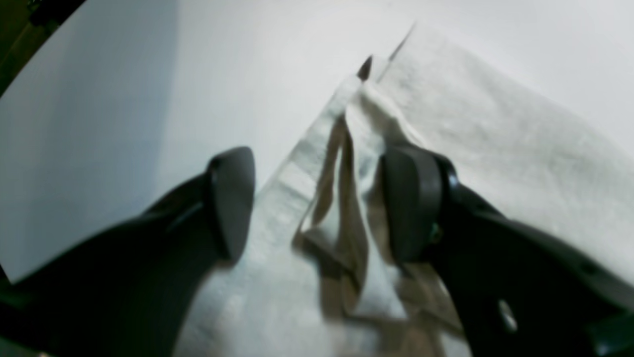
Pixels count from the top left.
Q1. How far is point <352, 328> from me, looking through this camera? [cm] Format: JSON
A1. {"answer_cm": 10}

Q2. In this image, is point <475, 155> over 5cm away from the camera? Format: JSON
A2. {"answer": true}

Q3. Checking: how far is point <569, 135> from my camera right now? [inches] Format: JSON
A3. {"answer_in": 5}

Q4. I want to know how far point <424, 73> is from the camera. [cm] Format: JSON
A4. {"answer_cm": 13}

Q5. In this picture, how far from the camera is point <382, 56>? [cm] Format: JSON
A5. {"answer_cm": 14}

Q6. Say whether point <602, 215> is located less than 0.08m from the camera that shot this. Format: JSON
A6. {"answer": false}

